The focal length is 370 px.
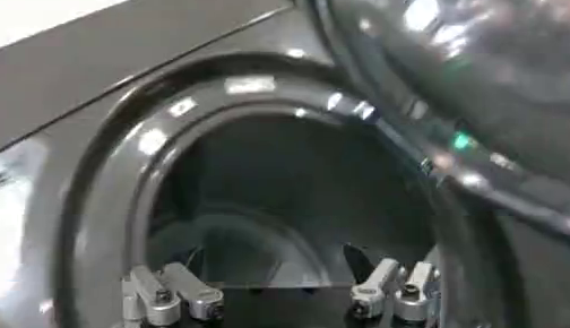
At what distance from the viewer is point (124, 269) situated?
36.7 cm

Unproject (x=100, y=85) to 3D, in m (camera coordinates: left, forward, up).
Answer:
(0.234, 0.458, 0.099)

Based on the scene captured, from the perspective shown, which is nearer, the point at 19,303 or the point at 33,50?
the point at 19,303

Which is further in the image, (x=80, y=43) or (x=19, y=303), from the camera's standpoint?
(x=80, y=43)

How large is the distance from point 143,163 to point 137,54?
168mm

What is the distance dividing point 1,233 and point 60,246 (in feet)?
0.187

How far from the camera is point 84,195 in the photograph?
1.279ft

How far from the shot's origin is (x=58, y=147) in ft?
1.328

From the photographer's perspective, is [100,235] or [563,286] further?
[563,286]

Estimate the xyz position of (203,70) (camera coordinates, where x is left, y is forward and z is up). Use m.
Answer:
(0.111, 0.499, 0.126)

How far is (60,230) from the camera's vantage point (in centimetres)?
36.5

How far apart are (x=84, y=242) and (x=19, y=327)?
0.090 metres

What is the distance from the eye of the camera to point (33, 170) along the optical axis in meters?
0.385

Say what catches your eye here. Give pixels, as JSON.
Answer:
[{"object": "door", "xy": [488, 58]}]

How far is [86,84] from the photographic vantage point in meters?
0.453

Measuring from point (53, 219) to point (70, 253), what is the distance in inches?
1.61

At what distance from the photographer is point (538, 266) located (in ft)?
1.718

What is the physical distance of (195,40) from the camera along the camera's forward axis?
1.781ft
